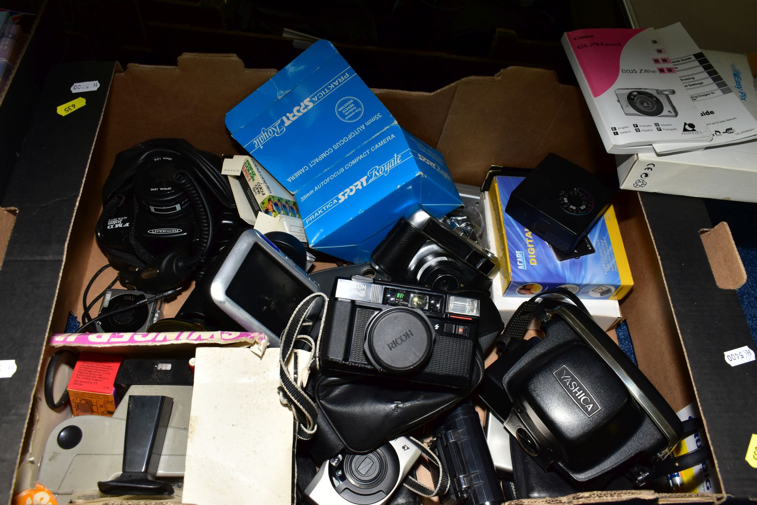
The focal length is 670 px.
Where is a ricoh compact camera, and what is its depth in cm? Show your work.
Location: (400, 331)
Opposite edges: (323, 322), (477, 344)
Size in pixels = sqrt((477 - 323)**2 + (344 - 322)**2) = 156 px
Physical size ~ 12.1 cm
Depth = focal length * physical size / size in pixels = 670 * 12.1 / 156 = 52.0 cm
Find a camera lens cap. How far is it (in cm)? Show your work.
Location: (399, 340)
Opposite edges: (366, 355), (431, 325)
Size in pixels = sqrt((431 - 366)**2 + (355 - 325)**2) = 72 px
Physical size ~ 5.4 cm
Depth = focal length * physical size / size in pixels = 670 * 5.4 / 72 = 50.3 cm
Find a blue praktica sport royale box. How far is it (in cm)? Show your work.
Location: (339, 154)
Opposite edges: (266, 83), (441, 215)
Size in pixels = sqrt((441 - 266)**2 + (215 - 83)**2) = 219 px
Physical size ~ 20.7 cm
Depth = focal length * physical size / size in pixels = 670 * 20.7 / 219 = 63.3 cm
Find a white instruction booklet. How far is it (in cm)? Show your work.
Location: (633, 89)
Opposite edges: (579, 31), (697, 144)
Size in pixels = sqrt((697 - 579)**2 + (144 - 31)**2) = 163 px
Physical size ~ 14.2 cm
Depth = focal length * physical size / size in pixels = 670 * 14.2 / 163 = 58.4 cm
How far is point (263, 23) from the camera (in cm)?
82.1
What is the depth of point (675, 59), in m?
0.609
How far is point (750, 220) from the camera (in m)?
0.829
